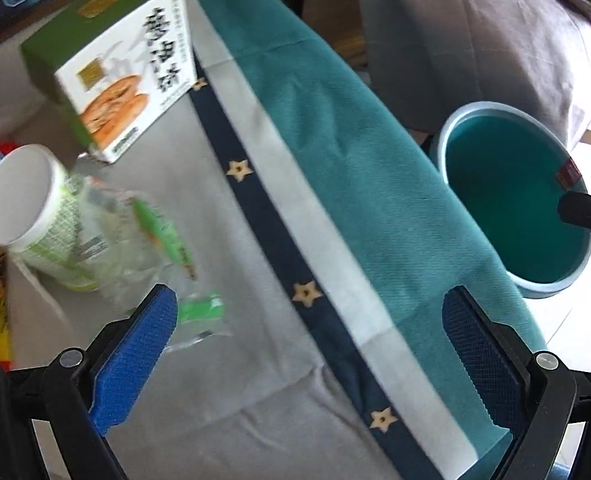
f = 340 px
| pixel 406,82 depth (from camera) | 48.4 centimetres |
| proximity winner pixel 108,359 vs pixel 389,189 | pixel 108,359 |
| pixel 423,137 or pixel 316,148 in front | pixel 316,148 |
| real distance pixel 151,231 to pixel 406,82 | 49.1 centimetres |
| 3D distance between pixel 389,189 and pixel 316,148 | 5.7 centimetres |
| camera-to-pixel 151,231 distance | 14.1 centimetres |
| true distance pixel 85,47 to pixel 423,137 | 58.7 centimetres |
